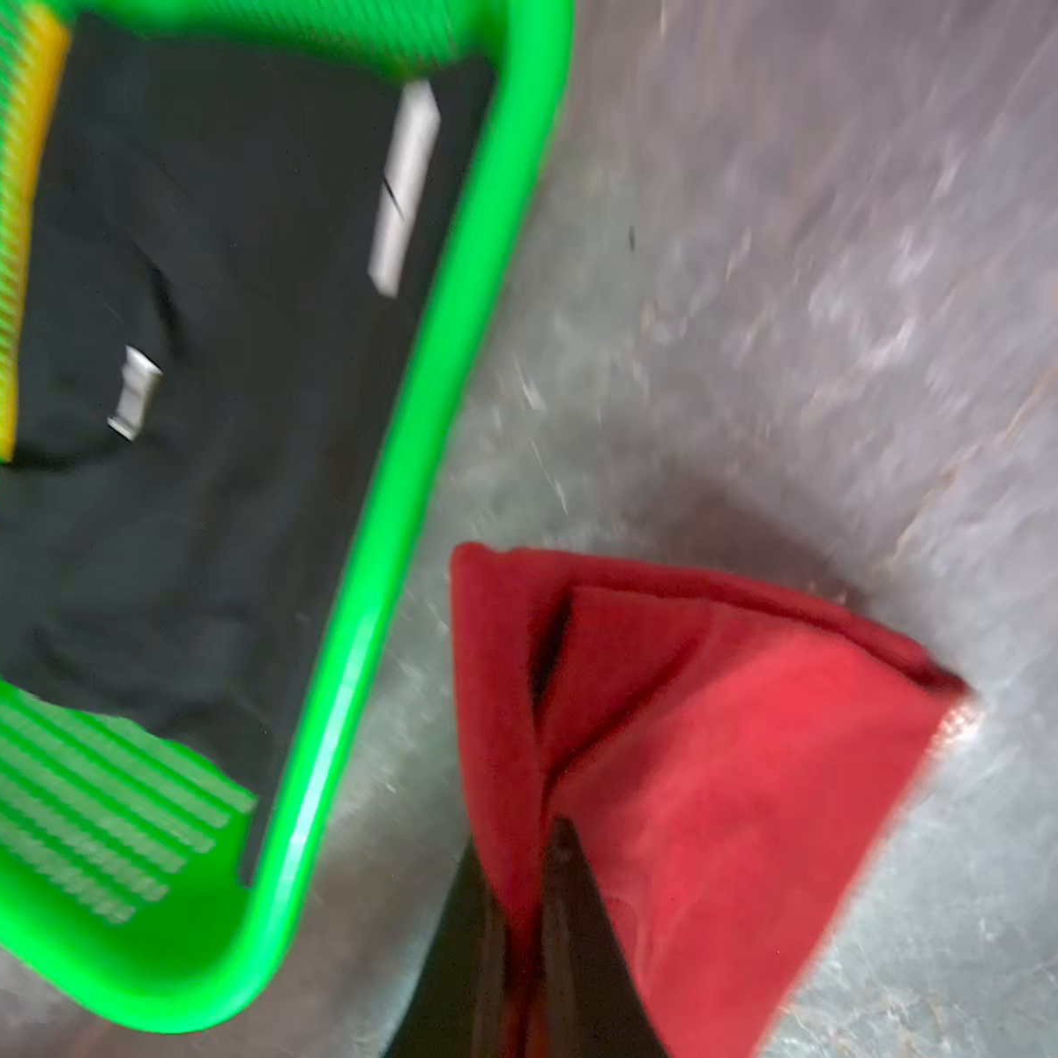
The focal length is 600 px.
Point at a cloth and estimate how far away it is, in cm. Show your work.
Pixel: (165, 545)
Opposite edges: (85, 710), (285, 53)
Size in pixels = √((285 - 85)² + (710 - 53)²) = 687 px
Physical size ≈ 27.4 cm
Distance = focal length × physical size / size in pixels = 600 × 27.4 / 687 = 23.9 cm
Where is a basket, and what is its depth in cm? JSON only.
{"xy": [64, 824], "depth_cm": 24.8}
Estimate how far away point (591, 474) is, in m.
0.249
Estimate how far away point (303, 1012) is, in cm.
31.0
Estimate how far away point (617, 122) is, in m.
0.236
